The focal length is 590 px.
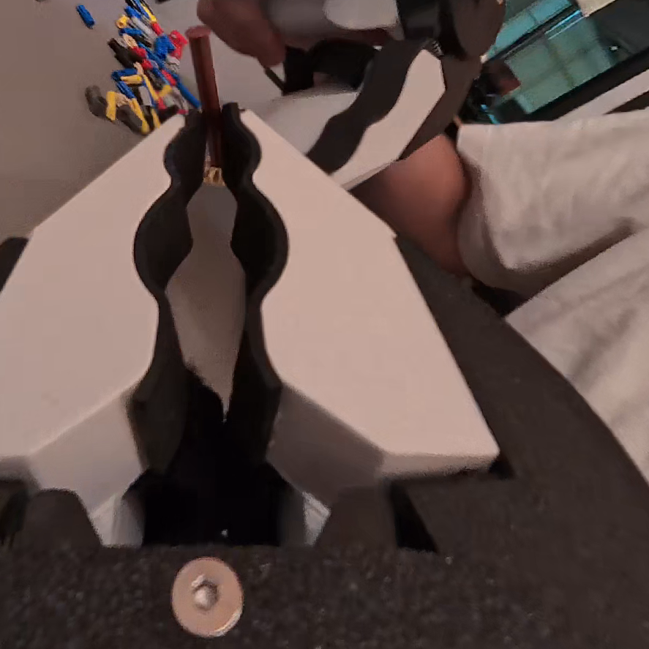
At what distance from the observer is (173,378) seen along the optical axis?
8.2cm

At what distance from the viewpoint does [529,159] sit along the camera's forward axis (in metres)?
0.432

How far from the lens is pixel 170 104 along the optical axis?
1.155 ft

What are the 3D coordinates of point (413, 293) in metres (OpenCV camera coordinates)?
(0.012, -0.006, 0.091)

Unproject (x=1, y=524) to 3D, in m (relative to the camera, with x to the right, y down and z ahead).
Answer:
(-0.032, 0.019, 0.060)

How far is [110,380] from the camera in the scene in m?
0.072

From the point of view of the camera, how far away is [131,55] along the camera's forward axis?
0.336m

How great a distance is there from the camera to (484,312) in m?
0.091

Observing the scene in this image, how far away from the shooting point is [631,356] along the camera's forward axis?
1.140ft

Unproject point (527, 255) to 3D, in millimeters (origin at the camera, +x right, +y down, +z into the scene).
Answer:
(137, -55, 442)

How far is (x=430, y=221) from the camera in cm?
45.2

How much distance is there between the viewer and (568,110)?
78.1cm
